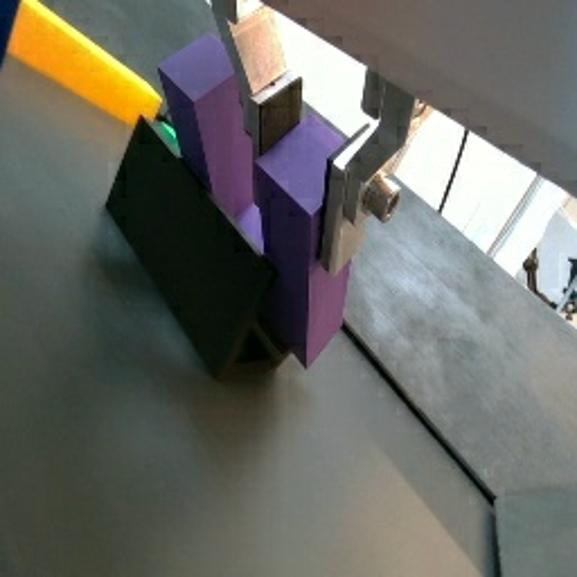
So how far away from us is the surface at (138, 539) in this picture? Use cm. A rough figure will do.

~9 cm

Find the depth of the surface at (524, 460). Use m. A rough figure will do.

~0.32 m

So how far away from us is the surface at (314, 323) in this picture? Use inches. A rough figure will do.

~6 in

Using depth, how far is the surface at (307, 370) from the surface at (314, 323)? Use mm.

~91 mm

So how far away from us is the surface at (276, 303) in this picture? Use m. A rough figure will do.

~0.17 m

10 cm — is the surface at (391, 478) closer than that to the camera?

no

